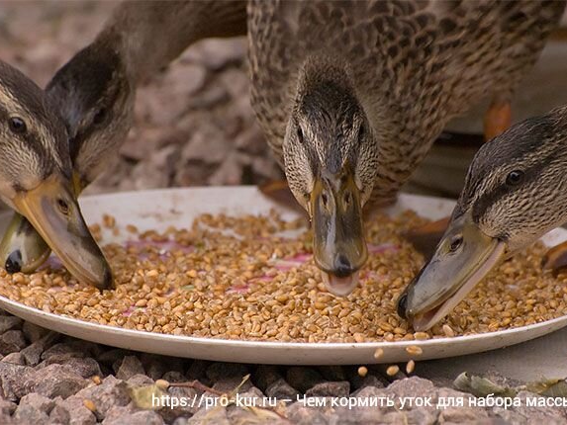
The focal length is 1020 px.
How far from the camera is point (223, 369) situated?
9.01 ft

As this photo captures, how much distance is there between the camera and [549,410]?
245 cm

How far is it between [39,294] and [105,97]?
875 mm

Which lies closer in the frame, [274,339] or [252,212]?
[274,339]

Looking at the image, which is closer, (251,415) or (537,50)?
(251,415)

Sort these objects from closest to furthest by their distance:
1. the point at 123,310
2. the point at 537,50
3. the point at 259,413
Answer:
the point at 259,413, the point at 123,310, the point at 537,50

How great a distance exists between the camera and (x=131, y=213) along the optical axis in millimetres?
3789

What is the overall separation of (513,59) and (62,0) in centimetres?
348

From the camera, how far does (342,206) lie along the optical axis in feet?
8.83

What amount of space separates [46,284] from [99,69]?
0.87 meters

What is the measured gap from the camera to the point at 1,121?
3.21 meters

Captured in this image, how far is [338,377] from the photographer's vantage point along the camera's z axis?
2699 millimetres

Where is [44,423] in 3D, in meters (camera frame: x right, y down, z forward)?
(-0.56, 0.50, 2.39)

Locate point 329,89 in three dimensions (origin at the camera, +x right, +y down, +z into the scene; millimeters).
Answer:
(132, -357, 2941)

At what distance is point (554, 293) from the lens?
3.07 metres

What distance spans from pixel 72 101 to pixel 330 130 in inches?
41.7

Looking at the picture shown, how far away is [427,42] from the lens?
130 inches

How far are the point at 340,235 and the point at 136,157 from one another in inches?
83.6

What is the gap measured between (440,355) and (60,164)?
4.38ft

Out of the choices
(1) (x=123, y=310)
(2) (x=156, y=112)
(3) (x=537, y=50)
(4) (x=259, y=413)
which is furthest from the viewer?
(2) (x=156, y=112)

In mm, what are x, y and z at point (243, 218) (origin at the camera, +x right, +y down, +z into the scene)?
(-148, 24, 3803)

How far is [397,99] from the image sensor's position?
10.8ft
